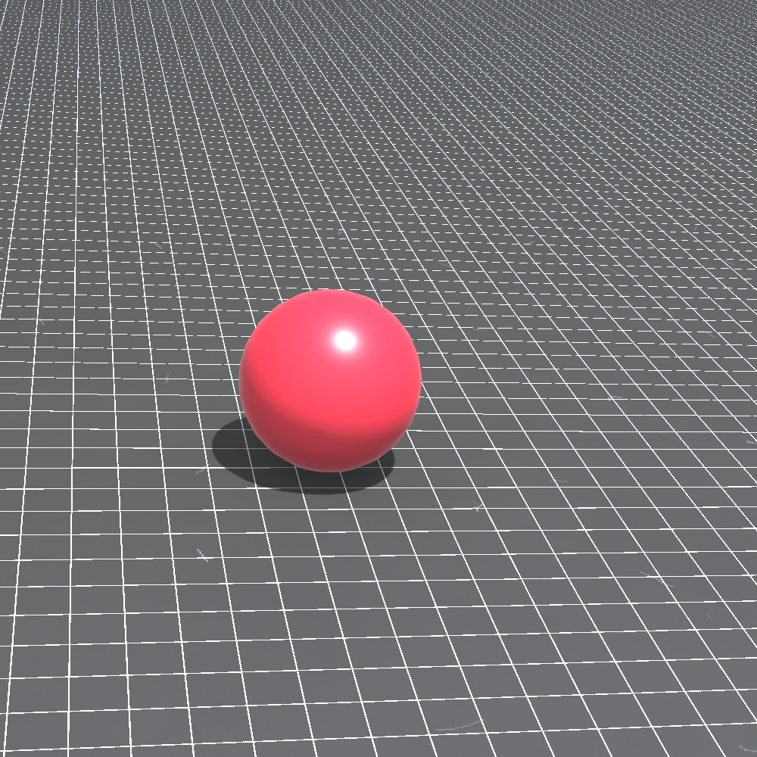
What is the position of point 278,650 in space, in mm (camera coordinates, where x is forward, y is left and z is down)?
(371, 25, 68)

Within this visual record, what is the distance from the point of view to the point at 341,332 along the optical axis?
43.5 centimetres

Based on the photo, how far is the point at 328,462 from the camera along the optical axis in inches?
17.53

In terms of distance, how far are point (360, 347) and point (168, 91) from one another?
53.5 cm

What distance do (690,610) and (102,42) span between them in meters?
0.76

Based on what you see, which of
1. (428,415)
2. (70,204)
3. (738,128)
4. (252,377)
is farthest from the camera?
(738,128)

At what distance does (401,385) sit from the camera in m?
0.44

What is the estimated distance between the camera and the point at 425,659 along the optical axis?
374mm

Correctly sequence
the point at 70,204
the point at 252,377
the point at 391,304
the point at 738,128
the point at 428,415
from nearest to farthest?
the point at 252,377
the point at 428,415
the point at 391,304
the point at 70,204
the point at 738,128

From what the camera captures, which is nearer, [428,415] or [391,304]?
[428,415]

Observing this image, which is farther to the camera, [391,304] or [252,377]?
[391,304]

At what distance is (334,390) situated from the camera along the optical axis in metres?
0.43

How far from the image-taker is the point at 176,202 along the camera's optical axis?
71.3 cm

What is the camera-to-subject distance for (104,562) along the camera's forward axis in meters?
0.40

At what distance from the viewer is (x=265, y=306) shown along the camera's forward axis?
594mm

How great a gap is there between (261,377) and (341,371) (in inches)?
0.99

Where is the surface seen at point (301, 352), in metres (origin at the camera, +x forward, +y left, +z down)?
(0.434, 0.022, -0.008)

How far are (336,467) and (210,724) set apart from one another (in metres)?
0.12

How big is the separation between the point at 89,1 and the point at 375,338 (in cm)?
84.4

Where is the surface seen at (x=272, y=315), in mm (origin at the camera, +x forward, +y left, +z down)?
(449, 32, -19)

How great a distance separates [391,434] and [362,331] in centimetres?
3.3

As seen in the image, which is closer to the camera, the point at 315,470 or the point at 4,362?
the point at 315,470

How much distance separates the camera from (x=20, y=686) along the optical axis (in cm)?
34.8
